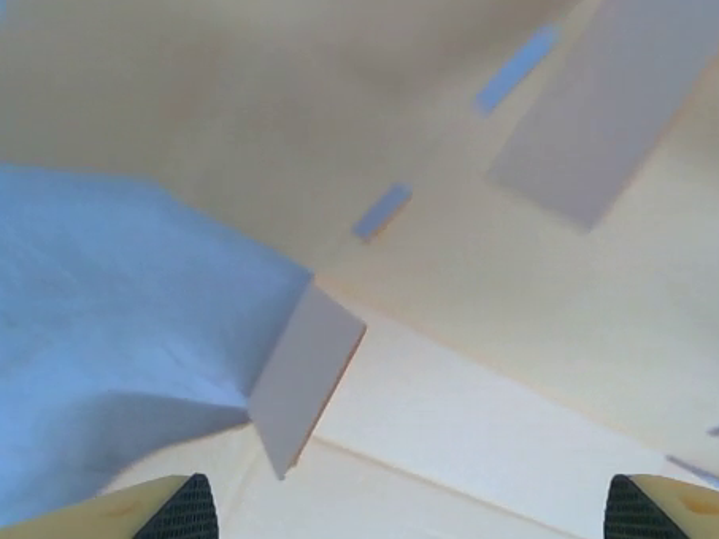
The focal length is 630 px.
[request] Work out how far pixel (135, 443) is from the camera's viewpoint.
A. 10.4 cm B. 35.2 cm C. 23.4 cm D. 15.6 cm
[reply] D. 15.6 cm
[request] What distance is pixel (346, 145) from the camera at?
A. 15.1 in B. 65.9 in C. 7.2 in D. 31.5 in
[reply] C. 7.2 in
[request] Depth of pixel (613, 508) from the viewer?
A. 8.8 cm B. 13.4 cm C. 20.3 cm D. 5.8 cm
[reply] A. 8.8 cm
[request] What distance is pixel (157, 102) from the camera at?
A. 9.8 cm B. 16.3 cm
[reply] B. 16.3 cm
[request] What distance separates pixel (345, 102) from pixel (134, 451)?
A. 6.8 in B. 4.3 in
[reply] B. 4.3 in
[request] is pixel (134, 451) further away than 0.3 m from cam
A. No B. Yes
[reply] A. No
